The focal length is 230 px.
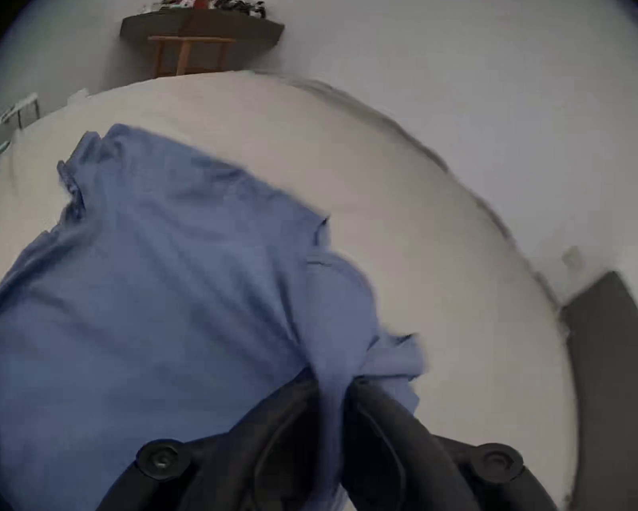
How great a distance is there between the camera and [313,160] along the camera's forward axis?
1.209ft

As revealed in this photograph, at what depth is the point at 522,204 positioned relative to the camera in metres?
0.779

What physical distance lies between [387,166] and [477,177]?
67.3 centimetres

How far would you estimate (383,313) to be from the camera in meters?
0.240

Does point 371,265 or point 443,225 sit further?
point 443,225

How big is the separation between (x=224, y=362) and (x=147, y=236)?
13.7cm

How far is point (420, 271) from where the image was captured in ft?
1.057

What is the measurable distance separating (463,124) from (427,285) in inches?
36.06

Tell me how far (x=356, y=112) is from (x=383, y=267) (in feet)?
2.530

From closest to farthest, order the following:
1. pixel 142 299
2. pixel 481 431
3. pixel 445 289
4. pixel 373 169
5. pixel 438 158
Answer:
pixel 142 299
pixel 481 431
pixel 445 289
pixel 373 169
pixel 438 158

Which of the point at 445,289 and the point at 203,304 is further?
the point at 445,289

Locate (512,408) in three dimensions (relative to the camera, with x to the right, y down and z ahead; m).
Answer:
(0.346, 0.269, 0.241)

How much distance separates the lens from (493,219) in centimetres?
90.3

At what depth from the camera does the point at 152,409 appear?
0.364ft

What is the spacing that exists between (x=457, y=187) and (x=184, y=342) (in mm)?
1046

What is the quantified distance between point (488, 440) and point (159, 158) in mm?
592

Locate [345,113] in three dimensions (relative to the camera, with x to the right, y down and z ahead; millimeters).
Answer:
(83, -493, 686)

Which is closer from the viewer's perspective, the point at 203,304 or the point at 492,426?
the point at 203,304

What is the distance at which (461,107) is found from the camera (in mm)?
731

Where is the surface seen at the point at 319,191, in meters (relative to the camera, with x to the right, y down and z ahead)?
(0.001, -0.092, 0.320)

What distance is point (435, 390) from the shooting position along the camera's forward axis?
0.677 feet

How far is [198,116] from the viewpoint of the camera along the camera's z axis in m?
0.318

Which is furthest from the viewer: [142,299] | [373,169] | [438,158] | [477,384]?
[438,158]
